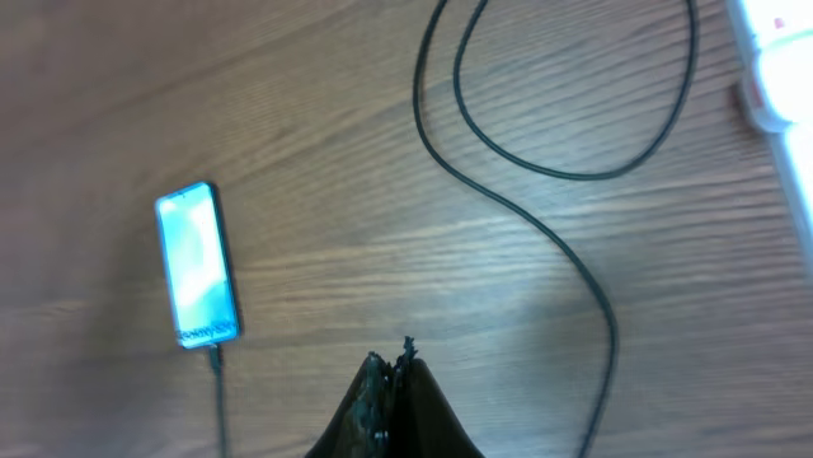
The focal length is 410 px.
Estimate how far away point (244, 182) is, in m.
0.41
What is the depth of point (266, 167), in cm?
39.9
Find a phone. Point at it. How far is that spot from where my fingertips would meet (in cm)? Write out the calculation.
Where the fingertips would meet: at (401, 378), depth ≈ 9.5 cm
Phone: at (191, 228), depth ≈ 41.5 cm
Forward = object depth − fingertip depth = 41.5 − 9.5 = 32.0 cm
Right of the fingertips ≈ -21.4 cm
Down from the fingertips ≈ -3.4 cm
Total distance = √(forward² + right² + down²) = √(32.0² + (-21.4)² + (-3.4)²) = 38.6 cm
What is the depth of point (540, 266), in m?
0.31
